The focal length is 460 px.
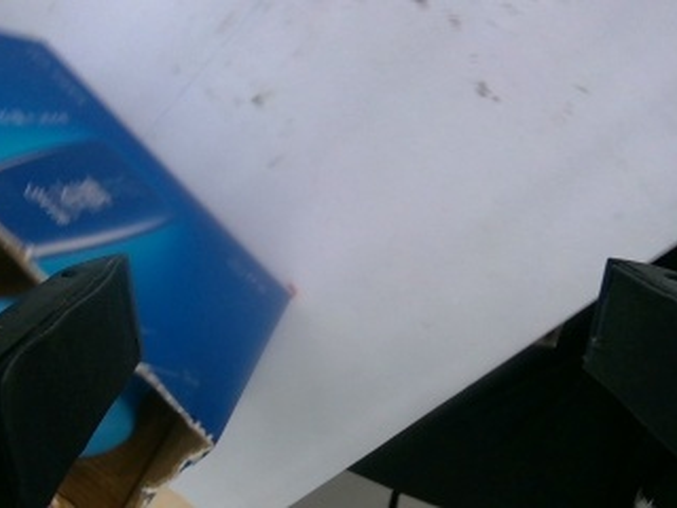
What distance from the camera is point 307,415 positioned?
372 mm

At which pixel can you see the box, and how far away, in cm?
[132,236], 23.1 cm

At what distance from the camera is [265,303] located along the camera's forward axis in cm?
29.8

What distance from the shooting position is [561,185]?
0.305 meters

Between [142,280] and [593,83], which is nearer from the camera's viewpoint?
[142,280]

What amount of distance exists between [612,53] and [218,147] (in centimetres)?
25.3

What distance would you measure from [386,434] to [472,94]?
0.864 feet

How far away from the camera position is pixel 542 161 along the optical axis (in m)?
0.302

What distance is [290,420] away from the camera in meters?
0.374

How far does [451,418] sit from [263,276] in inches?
10.70

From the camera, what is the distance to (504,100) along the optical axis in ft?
0.958

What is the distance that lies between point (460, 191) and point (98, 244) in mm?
221

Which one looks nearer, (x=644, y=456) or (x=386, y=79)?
(x=386, y=79)

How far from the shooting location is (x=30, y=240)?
17.4 centimetres

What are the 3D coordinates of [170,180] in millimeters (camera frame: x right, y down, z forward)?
(-115, -50, 309)

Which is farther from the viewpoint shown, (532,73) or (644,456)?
(644,456)

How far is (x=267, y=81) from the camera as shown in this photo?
0.976ft

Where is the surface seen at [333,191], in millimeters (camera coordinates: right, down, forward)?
(-4, -43, 316)
